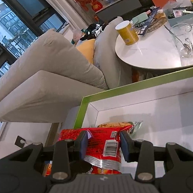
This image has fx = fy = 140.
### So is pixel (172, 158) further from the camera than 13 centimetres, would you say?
No.

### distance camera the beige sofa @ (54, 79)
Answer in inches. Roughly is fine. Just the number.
18

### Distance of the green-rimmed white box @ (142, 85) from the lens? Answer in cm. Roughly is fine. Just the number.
29

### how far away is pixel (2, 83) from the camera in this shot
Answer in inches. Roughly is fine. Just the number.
22

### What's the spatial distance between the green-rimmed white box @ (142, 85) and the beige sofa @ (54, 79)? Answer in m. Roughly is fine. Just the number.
0.28

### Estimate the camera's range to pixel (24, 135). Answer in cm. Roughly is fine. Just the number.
110

